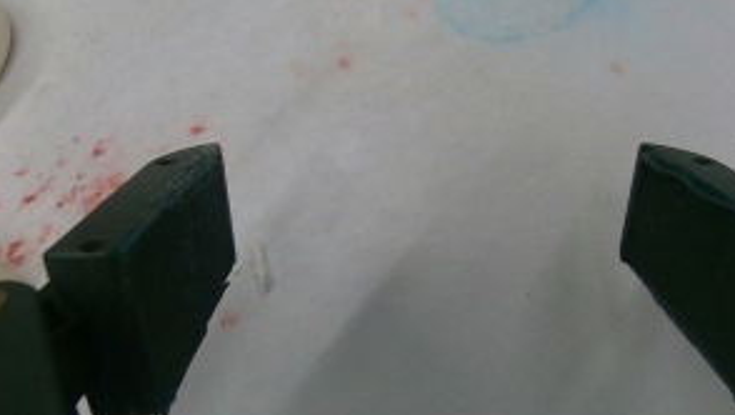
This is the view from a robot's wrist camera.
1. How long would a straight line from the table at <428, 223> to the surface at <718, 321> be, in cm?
6.4 cm
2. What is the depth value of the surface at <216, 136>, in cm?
15.4 cm
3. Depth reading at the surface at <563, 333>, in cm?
10.6 cm
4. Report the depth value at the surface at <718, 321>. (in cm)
7.4 cm
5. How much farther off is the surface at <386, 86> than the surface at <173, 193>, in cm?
5.6 cm
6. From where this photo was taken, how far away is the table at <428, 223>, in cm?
12.5 cm
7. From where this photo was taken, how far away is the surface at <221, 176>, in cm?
10.4 cm
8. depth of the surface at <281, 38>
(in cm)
16.3 cm
